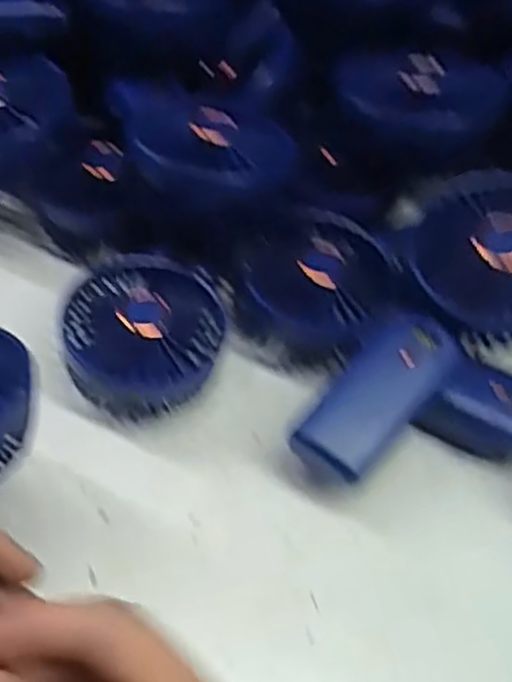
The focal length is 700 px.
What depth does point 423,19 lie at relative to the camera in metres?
0.461

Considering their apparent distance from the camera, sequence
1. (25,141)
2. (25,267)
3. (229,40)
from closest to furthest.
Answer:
(25,141)
(25,267)
(229,40)

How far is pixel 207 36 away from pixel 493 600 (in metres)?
0.354

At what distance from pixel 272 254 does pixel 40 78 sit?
0.543 feet

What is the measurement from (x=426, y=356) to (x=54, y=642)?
23.7 centimetres

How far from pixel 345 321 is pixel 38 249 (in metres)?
0.192

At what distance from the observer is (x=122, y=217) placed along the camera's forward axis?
407mm

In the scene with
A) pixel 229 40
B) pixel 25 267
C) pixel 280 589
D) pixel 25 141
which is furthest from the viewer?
pixel 229 40

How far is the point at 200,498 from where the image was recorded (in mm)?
353

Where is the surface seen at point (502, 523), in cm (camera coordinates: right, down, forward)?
(12.3, 9.6, 37.5)

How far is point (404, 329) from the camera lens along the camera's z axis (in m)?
0.371

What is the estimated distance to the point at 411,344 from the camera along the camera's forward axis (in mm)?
366

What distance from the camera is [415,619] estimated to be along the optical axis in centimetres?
33.9

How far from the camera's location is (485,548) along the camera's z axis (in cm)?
36.6

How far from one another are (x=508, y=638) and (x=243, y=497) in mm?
141

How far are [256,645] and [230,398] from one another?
0.437ft

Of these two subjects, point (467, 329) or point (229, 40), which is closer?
point (467, 329)

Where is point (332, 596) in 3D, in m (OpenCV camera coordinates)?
(0.037, 0.125, 0.338)

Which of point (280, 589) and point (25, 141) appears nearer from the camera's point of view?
point (280, 589)

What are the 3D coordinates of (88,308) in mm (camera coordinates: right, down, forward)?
(-88, -16, 364)

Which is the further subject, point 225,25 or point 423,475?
point 225,25

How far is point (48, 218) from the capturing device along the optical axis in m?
0.418

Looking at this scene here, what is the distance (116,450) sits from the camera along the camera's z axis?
1.183ft
